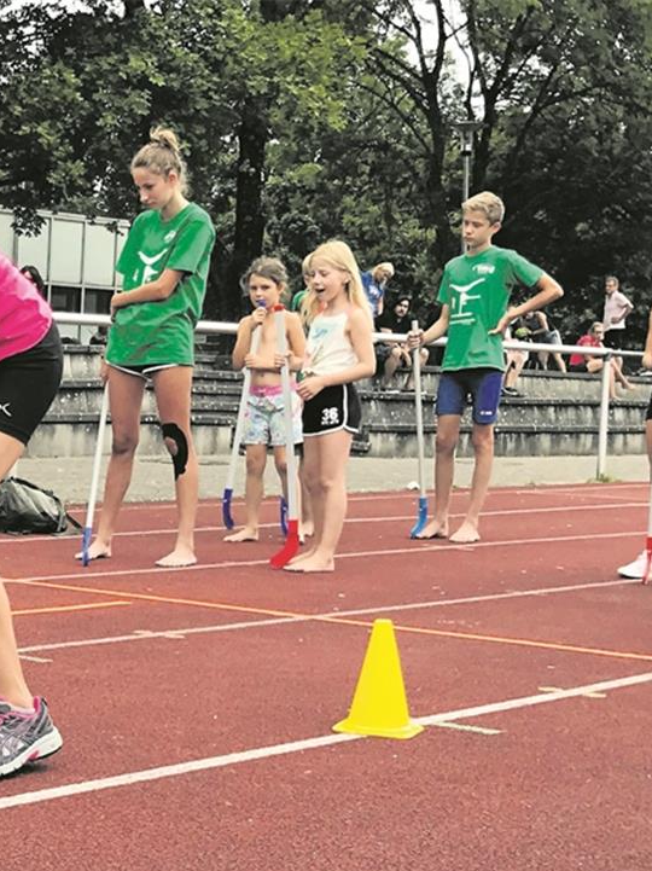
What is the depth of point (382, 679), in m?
5.57
